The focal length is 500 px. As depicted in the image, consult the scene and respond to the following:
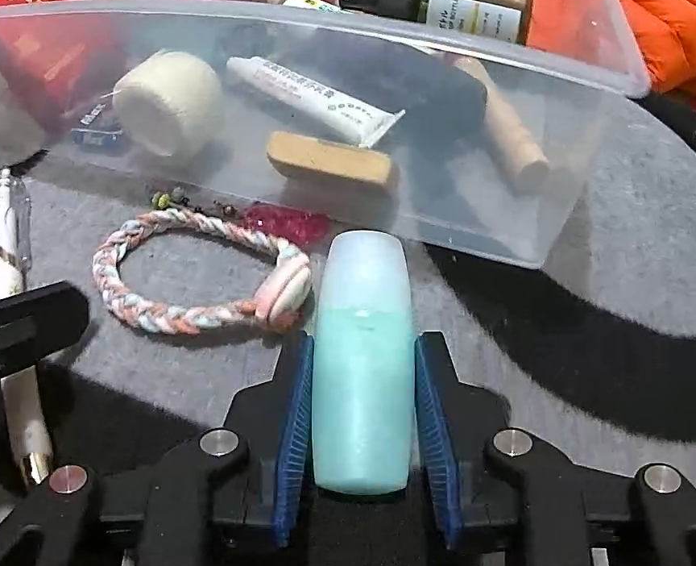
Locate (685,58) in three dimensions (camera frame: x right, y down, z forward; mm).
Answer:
(290, -183, 321)

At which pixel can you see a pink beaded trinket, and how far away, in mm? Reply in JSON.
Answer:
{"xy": [287, 223], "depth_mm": 155}

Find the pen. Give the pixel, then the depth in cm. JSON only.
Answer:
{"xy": [6, 272], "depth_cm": 13.9}

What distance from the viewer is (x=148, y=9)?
0.363 feet

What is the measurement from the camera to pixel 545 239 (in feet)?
0.46

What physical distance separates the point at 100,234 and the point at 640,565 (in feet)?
0.58

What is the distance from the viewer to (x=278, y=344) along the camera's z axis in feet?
0.45

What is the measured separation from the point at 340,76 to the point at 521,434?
0.296 ft

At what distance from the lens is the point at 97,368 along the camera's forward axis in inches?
5.09

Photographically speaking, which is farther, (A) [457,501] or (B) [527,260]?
(B) [527,260]

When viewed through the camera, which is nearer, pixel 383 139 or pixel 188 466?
pixel 188 466

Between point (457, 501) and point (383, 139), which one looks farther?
point (383, 139)

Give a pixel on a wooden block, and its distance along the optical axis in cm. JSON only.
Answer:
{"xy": [328, 167], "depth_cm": 14.2}

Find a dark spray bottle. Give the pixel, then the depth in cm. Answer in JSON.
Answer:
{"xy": [449, 6], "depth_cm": 19.5}

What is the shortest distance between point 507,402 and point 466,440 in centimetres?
4.8

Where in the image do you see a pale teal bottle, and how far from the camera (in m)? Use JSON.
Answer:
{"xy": [360, 376], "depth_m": 0.113}

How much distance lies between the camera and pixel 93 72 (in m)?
0.14

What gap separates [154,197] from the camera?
0.16 metres

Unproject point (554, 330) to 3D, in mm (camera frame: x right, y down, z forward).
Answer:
(61, 15, 139)

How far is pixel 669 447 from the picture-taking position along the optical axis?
4.55 inches

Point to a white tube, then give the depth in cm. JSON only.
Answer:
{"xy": [312, 98], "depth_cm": 12.3}

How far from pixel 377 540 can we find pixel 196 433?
52 mm

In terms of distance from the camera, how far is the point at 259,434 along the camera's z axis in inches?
3.42
